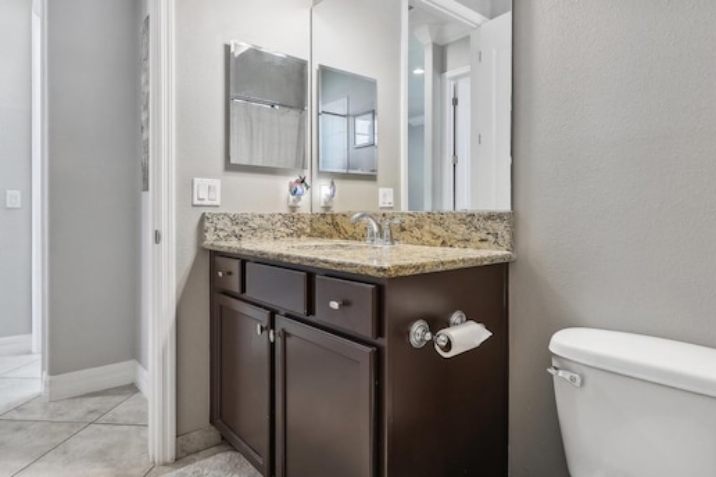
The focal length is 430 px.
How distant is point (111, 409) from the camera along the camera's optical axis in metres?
2.29

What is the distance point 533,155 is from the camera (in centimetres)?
128

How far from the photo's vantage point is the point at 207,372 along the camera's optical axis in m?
1.89

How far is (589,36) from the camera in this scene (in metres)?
1.13

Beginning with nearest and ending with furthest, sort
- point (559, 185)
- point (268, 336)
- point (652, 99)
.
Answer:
point (652, 99), point (559, 185), point (268, 336)

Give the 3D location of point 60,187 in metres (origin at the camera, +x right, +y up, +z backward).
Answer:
(-1.58, 0.28, -2.39)

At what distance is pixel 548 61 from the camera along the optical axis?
48.3 inches

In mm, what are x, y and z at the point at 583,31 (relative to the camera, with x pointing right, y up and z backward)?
(631, 580, -1144)

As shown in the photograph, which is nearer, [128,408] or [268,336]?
[268,336]

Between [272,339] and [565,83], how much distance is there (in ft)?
3.94

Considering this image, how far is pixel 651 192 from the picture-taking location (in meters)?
1.04

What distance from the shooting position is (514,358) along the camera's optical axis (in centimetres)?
137

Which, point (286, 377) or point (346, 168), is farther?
point (346, 168)

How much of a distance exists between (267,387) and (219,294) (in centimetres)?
49

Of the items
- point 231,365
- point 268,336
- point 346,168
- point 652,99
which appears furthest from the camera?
point 346,168

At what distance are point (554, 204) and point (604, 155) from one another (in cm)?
19

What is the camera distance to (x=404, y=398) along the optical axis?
108 centimetres

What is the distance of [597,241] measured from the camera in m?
1.15

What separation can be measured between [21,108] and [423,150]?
116 inches

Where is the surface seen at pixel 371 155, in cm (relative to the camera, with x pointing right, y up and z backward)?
(6, 38, -195)

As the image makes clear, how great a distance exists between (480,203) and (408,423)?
0.73 metres

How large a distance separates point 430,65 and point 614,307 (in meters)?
1.05

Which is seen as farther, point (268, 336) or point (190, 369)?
point (190, 369)
